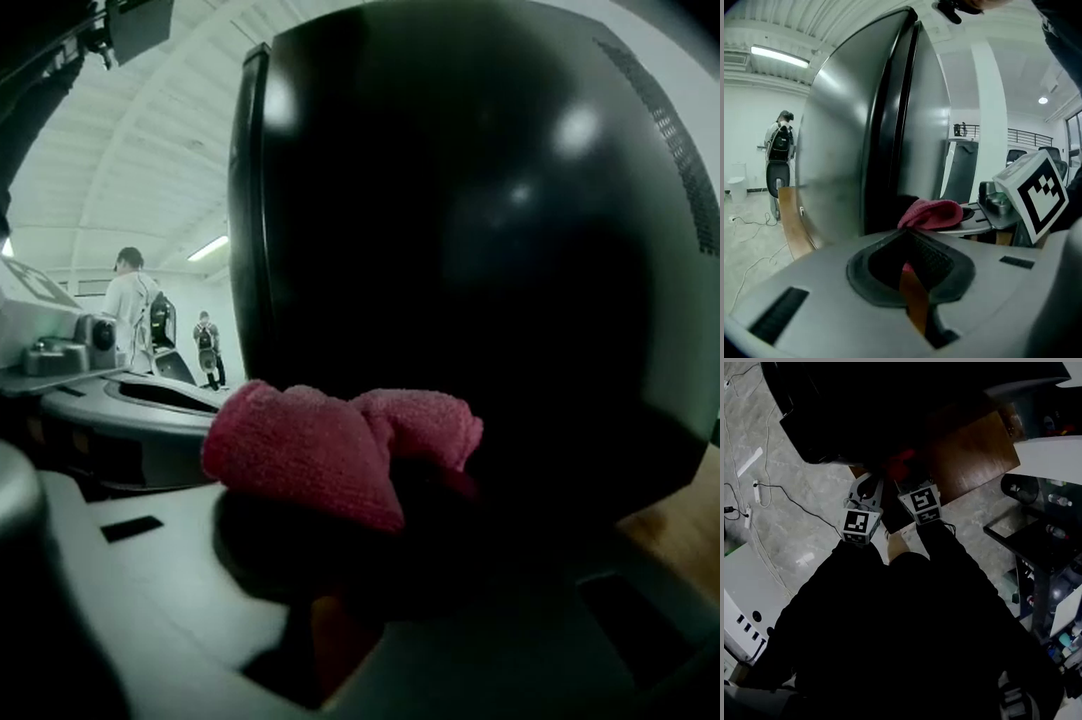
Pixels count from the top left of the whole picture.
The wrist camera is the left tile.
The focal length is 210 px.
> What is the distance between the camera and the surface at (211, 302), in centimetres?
approx. 418.7 cm
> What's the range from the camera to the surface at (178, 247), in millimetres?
approx. 2631 mm
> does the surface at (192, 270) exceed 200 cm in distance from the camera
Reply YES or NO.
YES
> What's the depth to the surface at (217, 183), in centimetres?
approx. 183.3 cm
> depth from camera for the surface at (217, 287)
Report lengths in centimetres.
approx. 435.1 cm
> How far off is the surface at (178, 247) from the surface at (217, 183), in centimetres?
approx. 152.4 cm
